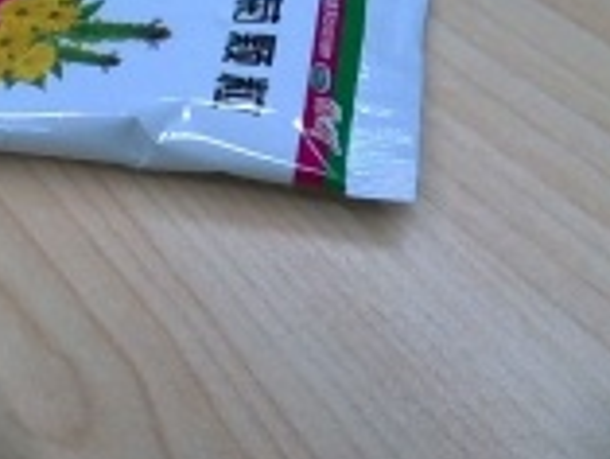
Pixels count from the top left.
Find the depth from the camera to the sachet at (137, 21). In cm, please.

Looks like 12.5 cm.

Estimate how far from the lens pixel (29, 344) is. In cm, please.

Roughly 10.5 cm from the viewpoint.

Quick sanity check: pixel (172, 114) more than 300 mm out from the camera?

No

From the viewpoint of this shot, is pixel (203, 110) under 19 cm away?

Yes

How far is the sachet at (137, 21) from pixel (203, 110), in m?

Best guess: 0.020 m.

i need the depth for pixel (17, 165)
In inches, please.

Estimated at 4.7 in.

